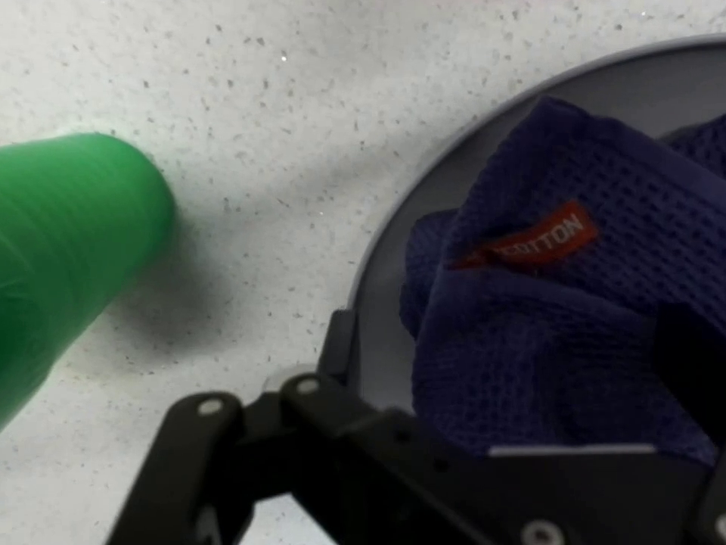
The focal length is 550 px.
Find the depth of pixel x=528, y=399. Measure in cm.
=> About 15.9 centimeters.
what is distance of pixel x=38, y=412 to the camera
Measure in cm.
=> The camera is 32.1 centimeters from pixel x=38, y=412.
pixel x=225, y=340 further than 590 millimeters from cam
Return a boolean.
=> False
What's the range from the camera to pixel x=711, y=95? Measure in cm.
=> Depth: 16.9 centimeters.
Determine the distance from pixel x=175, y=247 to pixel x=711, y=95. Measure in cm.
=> Roughly 21.5 centimeters.
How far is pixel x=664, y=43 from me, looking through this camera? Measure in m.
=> Close to 0.158 meters.
